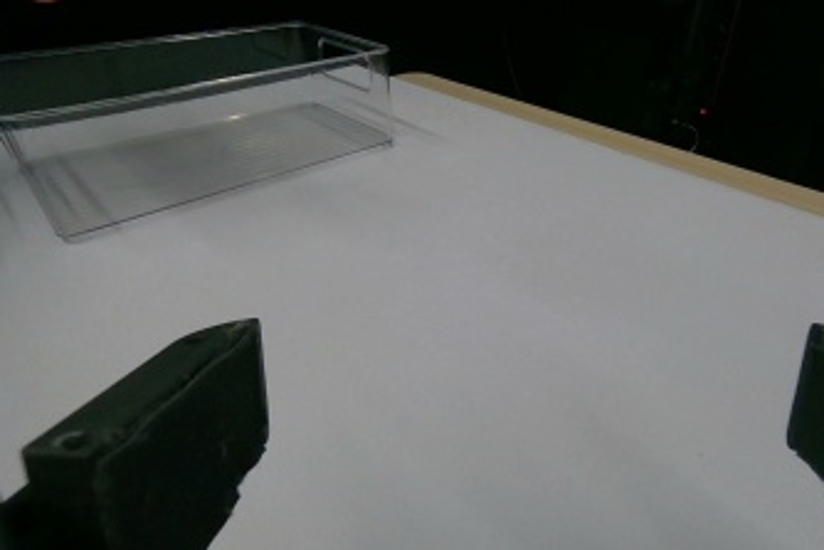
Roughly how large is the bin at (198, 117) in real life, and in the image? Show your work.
Physical size ≈ 25.1 cm
Edges: (8, 150), (388, 105)
Size in pixels = √((388 − 8)² + (150 − 105)²) = 383 px
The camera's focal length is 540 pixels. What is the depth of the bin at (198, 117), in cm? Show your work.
Depth = focal length × physical size ÷ size in pixels = 540 × 25.1 ÷ 383 = 35.4 cm
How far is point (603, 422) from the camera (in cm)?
22.1
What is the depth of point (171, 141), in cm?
40.2
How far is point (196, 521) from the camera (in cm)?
6.7
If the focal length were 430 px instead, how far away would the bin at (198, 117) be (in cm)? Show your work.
Depth = focal length × physical size ÷ size in pixels = 430 × 25.1 ÷ 383 = 28.2 cm
